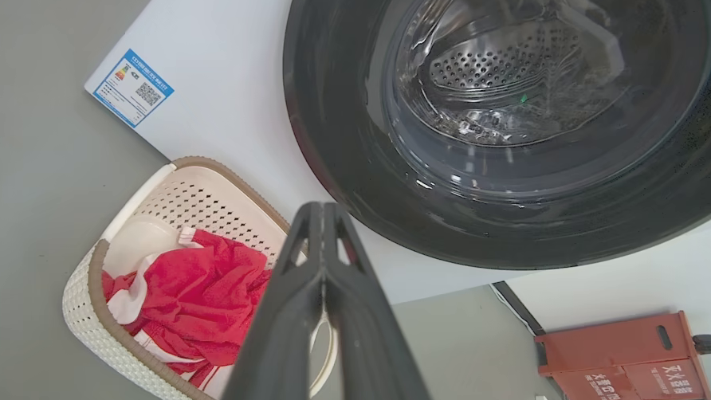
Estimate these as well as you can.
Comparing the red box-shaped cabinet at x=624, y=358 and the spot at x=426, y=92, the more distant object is the red box-shaped cabinet at x=624, y=358.
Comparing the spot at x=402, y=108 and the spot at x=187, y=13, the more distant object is the spot at x=402, y=108.
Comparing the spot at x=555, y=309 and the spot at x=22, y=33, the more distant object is the spot at x=555, y=309.
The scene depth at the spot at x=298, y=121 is 42.8 centimeters.
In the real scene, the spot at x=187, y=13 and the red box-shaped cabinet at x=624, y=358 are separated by 187.2 centimeters, point to point.
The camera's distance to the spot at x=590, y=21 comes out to 37.9 centimeters.
